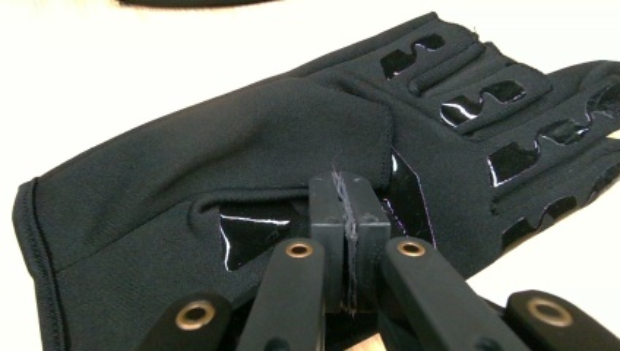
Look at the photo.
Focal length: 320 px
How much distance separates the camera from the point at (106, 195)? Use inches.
4.6
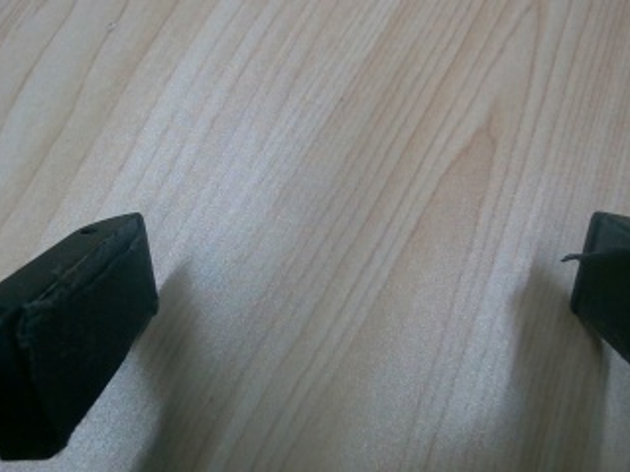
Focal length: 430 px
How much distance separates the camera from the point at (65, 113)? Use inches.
4.7
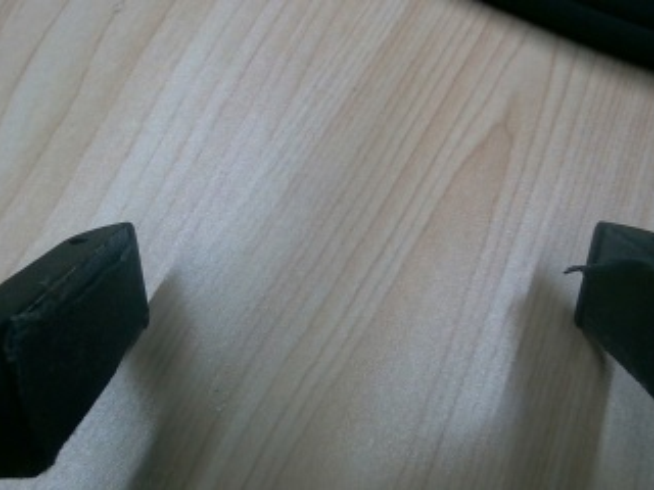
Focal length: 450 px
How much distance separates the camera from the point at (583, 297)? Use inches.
3.4
